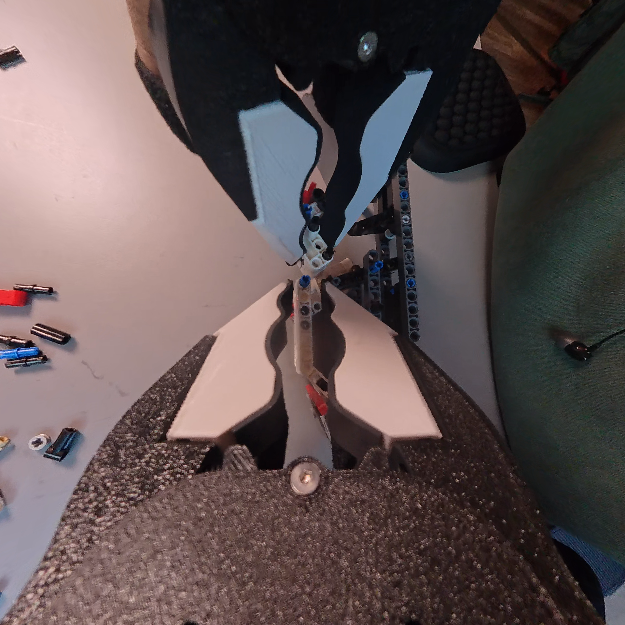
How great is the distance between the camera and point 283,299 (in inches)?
4.70

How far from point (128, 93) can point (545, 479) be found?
437mm

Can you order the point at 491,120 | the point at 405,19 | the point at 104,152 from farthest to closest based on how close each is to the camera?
the point at 491,120
the point at 104,152
the point at 405,19

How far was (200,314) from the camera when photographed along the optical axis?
0.596 ft

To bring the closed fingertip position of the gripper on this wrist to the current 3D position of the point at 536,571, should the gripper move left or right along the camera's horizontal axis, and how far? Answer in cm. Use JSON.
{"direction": "right", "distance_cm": 3.7}

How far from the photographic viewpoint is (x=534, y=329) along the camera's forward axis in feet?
0.72

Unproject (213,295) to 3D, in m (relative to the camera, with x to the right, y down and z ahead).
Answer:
(-0.071, -0.012, 0.186)

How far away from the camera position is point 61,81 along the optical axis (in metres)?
0.18

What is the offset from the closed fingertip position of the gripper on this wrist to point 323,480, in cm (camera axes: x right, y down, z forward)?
(0.2, 4.8, -10.1)

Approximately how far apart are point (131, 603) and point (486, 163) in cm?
40.6

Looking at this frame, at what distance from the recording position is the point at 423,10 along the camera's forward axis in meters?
0.06

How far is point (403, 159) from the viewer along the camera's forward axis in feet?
0.38

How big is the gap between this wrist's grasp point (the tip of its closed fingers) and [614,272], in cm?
21.1

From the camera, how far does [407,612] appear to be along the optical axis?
37 millimetres

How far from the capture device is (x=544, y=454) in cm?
21.1

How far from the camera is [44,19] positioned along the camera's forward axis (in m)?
0.18

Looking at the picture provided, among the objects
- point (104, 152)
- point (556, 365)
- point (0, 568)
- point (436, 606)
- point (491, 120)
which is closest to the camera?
point (436, 606)

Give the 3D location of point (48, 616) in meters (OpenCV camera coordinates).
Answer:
(-0.038, 0.044, 0.038)

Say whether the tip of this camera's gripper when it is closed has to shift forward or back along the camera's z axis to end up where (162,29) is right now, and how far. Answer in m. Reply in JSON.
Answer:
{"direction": "back", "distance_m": 0.102}

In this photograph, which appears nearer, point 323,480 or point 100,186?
point 323,480

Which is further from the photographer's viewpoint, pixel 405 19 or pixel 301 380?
pixel 301 380

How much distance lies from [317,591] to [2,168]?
0.858ft

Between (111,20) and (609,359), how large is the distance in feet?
1.44

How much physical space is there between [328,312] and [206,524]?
9.3 centimetres

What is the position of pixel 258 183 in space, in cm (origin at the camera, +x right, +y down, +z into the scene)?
(-1.9, -4.4, 9.0)

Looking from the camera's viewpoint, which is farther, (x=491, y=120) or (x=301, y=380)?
(x=491, y=120)

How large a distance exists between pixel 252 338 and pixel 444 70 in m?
0.11
